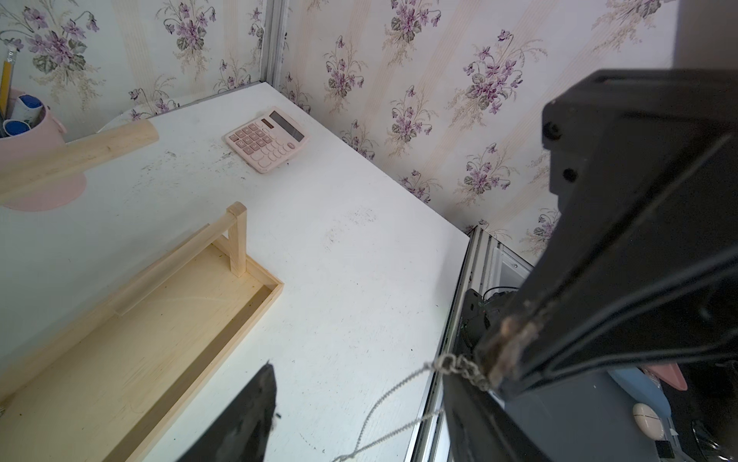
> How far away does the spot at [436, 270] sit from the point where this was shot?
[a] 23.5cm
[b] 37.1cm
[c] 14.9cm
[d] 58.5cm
d
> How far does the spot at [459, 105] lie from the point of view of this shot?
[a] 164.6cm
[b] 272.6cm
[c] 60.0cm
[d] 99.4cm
c
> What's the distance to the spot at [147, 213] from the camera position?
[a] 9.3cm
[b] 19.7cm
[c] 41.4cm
c
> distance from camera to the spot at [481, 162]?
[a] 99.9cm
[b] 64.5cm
b
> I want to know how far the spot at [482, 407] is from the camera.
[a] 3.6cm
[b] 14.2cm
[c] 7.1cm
c
